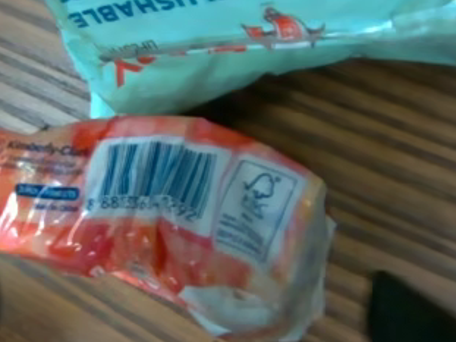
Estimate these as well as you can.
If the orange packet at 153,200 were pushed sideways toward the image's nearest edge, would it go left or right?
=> Left.
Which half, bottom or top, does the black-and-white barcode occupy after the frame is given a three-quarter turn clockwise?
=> Bottom.
